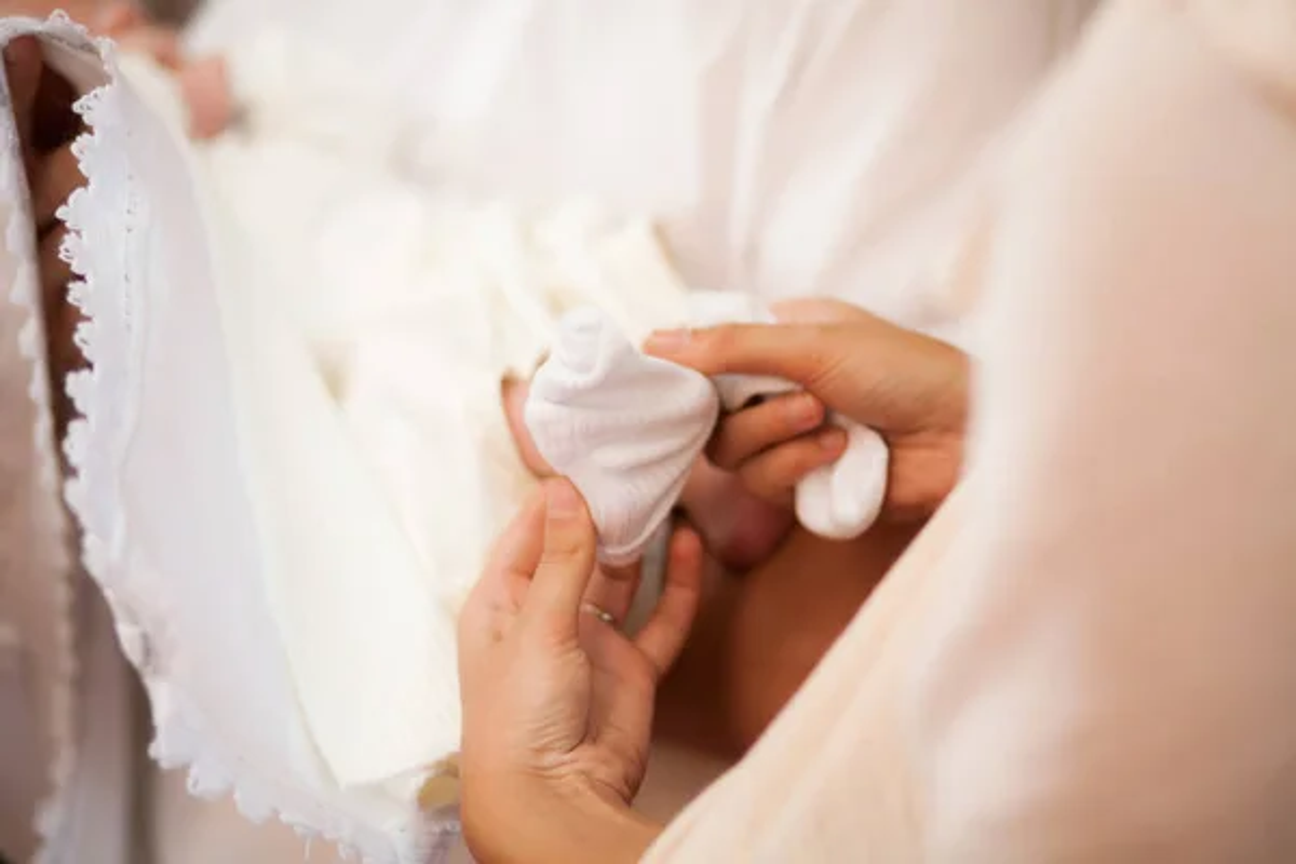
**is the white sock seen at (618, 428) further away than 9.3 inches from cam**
Yep

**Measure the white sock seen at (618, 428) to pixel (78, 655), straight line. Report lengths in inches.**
11

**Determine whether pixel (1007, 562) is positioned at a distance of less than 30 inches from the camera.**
Yep

